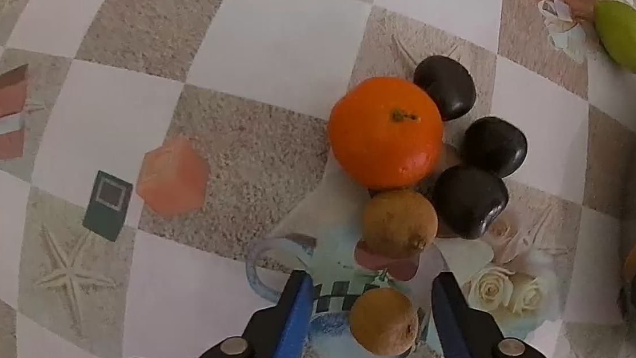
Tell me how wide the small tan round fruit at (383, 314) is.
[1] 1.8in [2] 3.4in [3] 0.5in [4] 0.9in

[4]

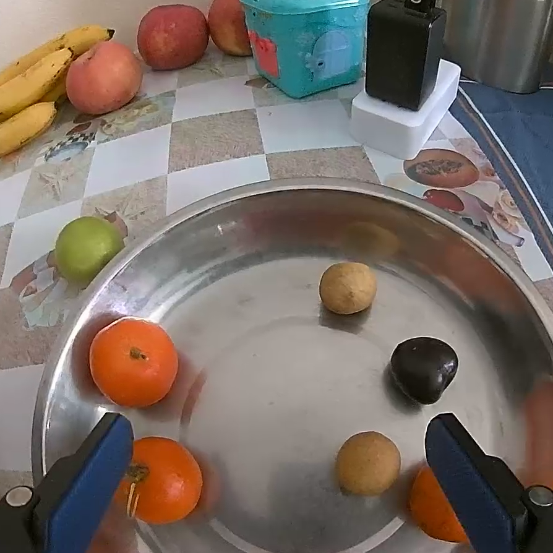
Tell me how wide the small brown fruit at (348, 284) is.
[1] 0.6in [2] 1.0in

[2]

